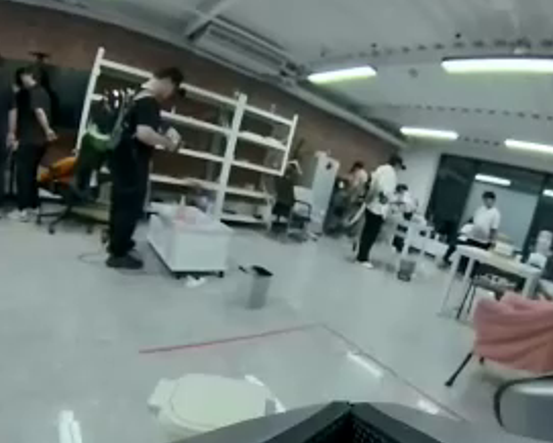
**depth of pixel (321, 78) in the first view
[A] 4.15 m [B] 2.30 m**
[A]

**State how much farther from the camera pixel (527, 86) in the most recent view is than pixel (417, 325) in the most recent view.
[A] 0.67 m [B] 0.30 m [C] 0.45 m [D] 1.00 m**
[C]

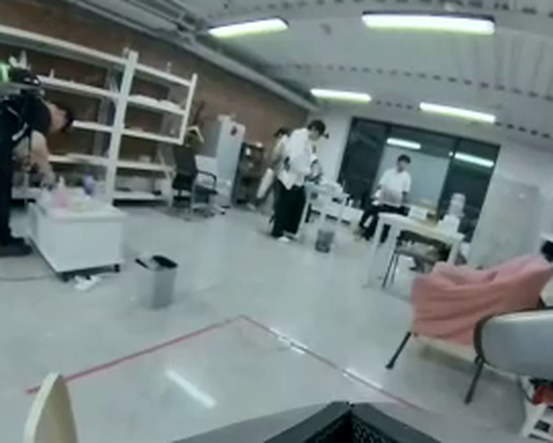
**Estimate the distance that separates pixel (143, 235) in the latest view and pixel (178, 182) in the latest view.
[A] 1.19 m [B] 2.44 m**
[A]

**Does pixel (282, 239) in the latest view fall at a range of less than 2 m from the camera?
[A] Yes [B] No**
[B]

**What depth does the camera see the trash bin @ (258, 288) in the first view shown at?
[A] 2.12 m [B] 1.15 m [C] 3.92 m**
[A]

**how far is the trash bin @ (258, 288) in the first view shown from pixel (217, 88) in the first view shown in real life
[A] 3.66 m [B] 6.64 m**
[A]

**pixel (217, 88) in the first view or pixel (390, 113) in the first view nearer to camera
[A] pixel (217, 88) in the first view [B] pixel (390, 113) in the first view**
[A]

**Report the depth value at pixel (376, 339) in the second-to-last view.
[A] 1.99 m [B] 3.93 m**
[A]

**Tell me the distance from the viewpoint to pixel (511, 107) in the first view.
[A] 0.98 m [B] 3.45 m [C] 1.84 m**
[B]

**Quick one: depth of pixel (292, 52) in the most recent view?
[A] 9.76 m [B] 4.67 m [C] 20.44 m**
[B]

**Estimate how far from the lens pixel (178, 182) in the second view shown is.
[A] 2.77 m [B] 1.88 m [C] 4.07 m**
[C]

